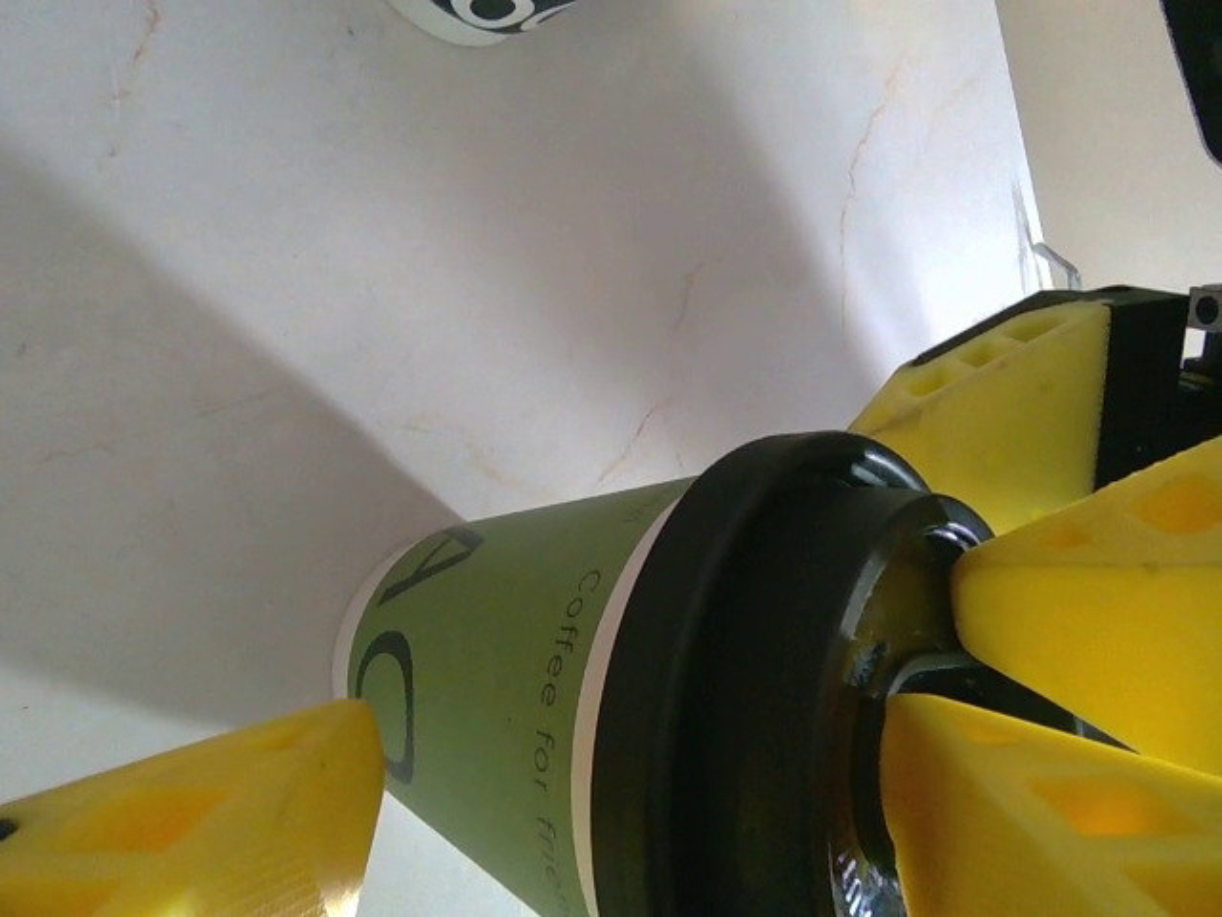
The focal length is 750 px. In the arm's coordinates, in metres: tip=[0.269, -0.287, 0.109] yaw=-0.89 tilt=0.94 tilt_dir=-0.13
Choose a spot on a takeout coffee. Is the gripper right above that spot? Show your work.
Takeout coffee: pixel (506, 688)
Where the gripper would land: (624, 737)
Offset right in the picture ≈ -0.002 m
Offset up in the picture ≈ 0.003 m
Picture right, in the arm's axes = (cos(yaw), sin(yaw)) = (cos(-0.89), sin(-0.89)) = (0.629, -0.777)
Picture up, in the arm's axes = (-sin(yaw), cos(yaw)) = (0.777, 0.629)
Move = offset right · picture right + offset up · picture up = -0.002 · (0.629, -0.777) + 0.003 · (0.777, 0.629) = (0.001, 0.003) m
Target = tip + move = (0.269, -0.287) + (0.001, 0.003) = (0.270, -0.284) m
Length of the move = √(0.001² + 0.003²) = 0.003 m
Lined up (within 0.02 m)? 0.003 < 0.02, so yes
